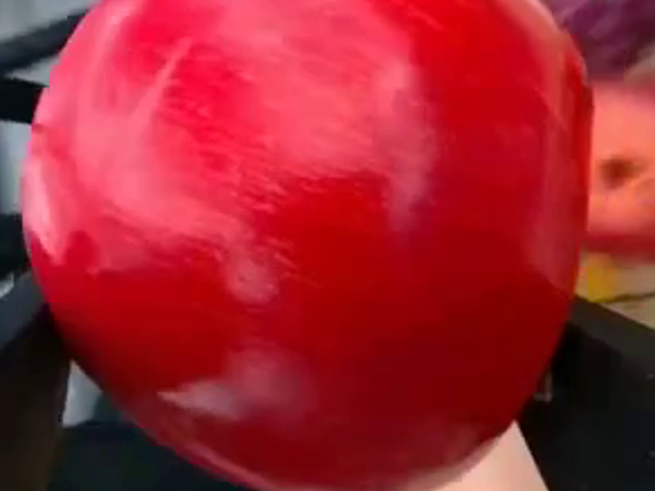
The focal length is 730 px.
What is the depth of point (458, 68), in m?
0.074
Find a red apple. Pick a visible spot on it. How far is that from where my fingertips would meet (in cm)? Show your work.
Where the fingertips would meet: at (295, 296), depth ~ 10.9 cm
Red apple: at (308, 202), depth ~ 7.5 cm
Ahead = object depth - fingertip depth = 7.5 - 10.9 = -3.4 cm
Right of the fingertips ~ -0.2 cm
Down from the fingertips ~ -1.5 cm
Distance = sqrt(ahead**2 + right**2 + down**2) = sqrt((-3.4)**2 + (-0.2)**2 + (-1.5)**2) = 3.7 cm
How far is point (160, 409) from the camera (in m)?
0.087
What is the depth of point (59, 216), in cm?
8.5
